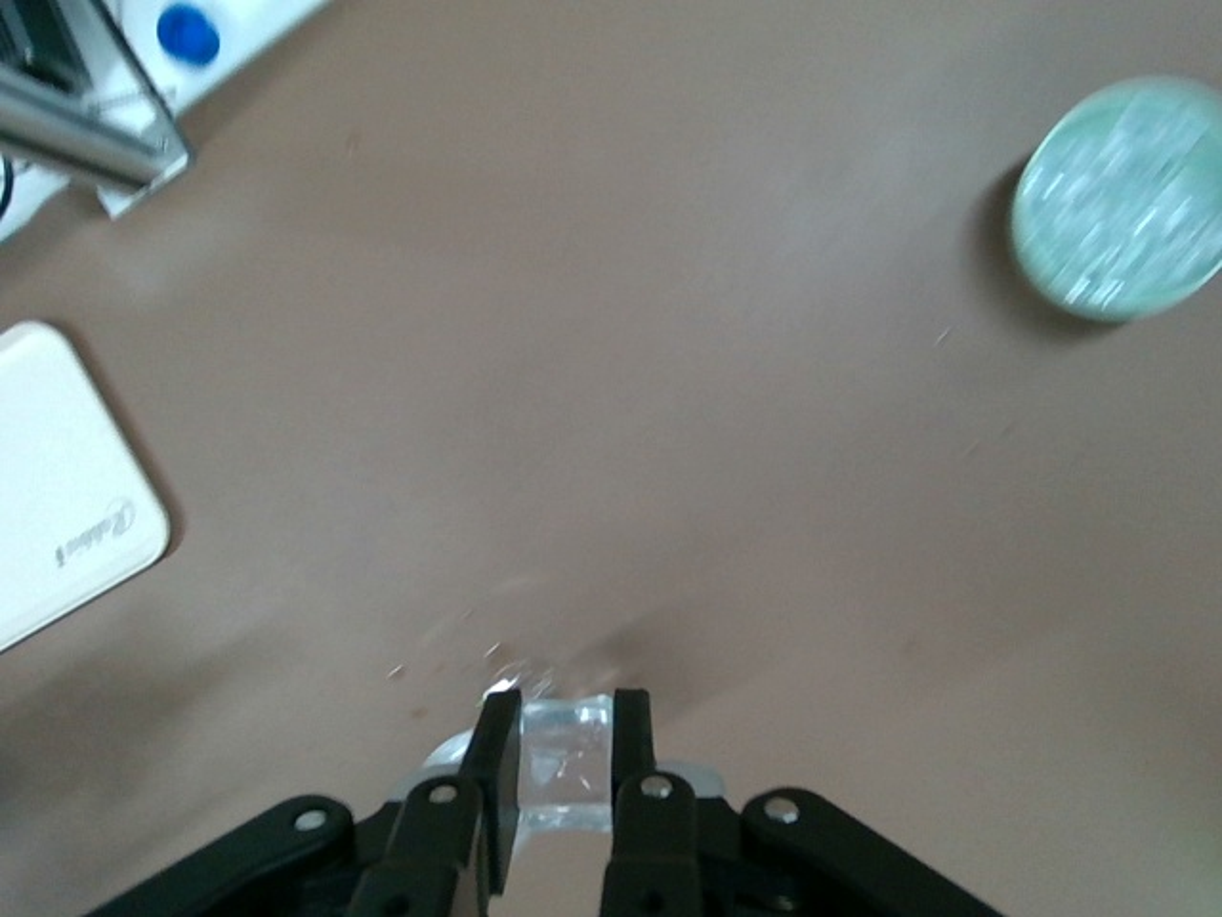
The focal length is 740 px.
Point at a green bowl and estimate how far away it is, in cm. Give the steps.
Position in the image: (1117, 201)
Endpoints: (1116, 85), (1116, 319)
Size in pixels = 319 - 85 = 234 px
Real size: about 14.3 cm
Distance from the camera = focal length * real size / size in pixels = 740 * 14.3 / 234 = 45.2 cm
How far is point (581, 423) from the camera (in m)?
0.56
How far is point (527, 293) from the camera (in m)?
0.56
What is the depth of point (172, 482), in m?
0.61
